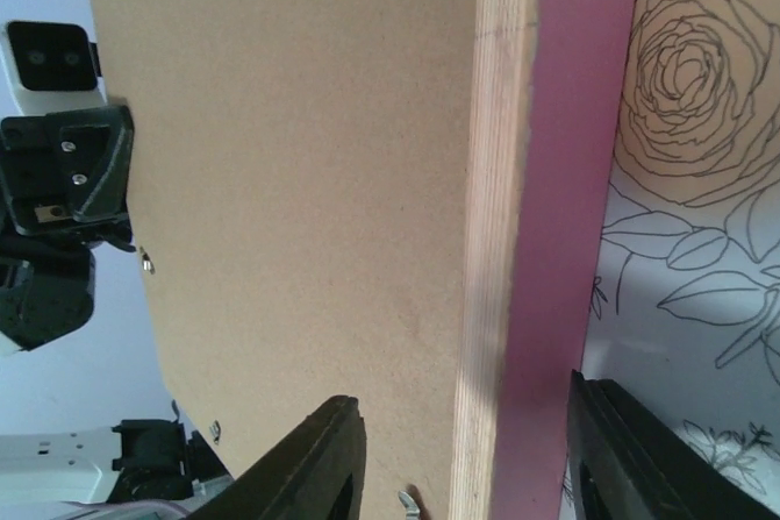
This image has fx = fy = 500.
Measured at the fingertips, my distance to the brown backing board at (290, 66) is 115 mm.
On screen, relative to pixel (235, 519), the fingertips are higher.
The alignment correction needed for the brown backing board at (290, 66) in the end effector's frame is 55 mm left and 56 mm up.
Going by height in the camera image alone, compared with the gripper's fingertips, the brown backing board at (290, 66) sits higher.
